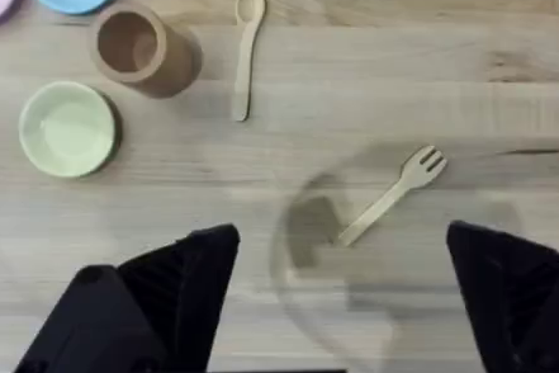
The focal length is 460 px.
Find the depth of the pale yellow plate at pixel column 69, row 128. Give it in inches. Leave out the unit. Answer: 15.4
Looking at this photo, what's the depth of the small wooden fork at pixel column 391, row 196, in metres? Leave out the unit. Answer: 0.394
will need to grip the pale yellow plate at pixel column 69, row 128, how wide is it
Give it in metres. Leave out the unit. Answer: 0.082
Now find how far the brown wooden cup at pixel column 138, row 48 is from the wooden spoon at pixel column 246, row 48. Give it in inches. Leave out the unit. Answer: 3.3
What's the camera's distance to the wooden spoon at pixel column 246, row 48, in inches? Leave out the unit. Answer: 15.3
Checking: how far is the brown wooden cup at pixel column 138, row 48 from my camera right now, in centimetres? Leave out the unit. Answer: 36.9
